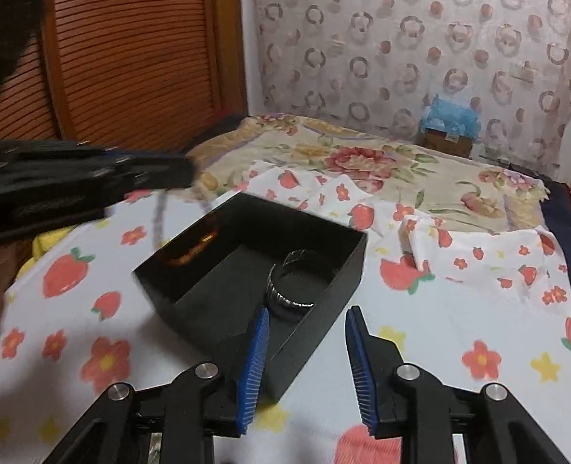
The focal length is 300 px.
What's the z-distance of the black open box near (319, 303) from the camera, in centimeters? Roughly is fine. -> 17 centimeters
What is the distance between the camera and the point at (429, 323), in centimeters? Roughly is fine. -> 21 centimeters
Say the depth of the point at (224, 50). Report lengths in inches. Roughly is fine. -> 46 inches
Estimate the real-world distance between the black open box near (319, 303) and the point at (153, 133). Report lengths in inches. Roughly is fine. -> 41 inches
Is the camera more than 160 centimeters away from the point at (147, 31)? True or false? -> false
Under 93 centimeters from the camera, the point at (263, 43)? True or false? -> false
